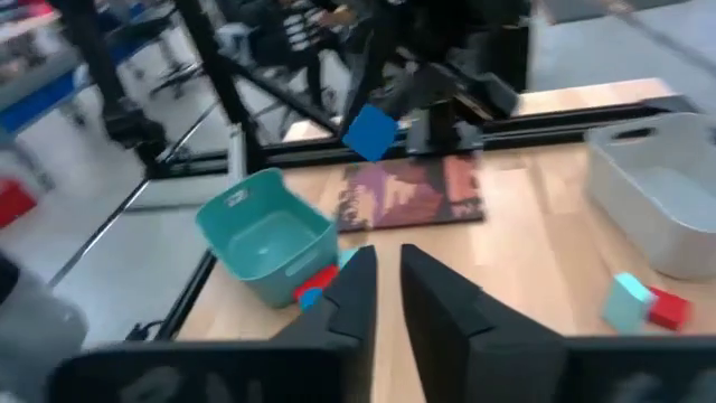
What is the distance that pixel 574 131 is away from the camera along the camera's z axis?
0.580 metres

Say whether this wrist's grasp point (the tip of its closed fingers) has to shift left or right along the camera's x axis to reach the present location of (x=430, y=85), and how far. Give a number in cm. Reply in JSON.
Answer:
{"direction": "right", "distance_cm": 4.1}

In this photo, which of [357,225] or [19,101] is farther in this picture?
[19,101]

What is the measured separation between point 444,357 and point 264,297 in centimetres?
39.8

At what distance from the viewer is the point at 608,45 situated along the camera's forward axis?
263.4 cm

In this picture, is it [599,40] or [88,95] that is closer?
[599,40]

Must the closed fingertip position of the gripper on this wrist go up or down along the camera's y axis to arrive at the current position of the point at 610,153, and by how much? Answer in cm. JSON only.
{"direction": "up", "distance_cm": 7.8}

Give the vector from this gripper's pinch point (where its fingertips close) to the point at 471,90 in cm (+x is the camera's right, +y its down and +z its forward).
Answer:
(7.3, -9.7, 15.4)

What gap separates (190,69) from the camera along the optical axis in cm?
365.7

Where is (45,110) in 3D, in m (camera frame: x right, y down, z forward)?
(-2.497, -0.703, 2.868)

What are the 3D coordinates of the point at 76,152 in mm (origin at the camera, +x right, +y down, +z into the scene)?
(-2450, -395, 3130)

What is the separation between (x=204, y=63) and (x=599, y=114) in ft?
2.161

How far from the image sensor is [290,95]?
0.614 m

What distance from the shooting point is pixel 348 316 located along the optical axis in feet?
0.210

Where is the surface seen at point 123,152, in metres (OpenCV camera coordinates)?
(-1.899, -0.368, 2.922)

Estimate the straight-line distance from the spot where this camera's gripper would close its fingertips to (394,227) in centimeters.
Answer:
41.6

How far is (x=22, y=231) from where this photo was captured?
233.5 cm

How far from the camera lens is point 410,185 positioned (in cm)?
57.8

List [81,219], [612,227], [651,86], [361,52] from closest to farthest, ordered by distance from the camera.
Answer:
[361,52], [612,227], [651,86], [81,219]

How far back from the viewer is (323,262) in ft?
1.479

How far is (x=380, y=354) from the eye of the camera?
38.6cm

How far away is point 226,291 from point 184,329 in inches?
2.71

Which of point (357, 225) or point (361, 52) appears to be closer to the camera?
point (361, 52)

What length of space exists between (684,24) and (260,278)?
364.8 centimetres

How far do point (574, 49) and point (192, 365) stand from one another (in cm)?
333.5

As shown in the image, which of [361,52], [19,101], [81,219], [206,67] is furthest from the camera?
[19,101]

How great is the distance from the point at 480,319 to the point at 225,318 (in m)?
0.466
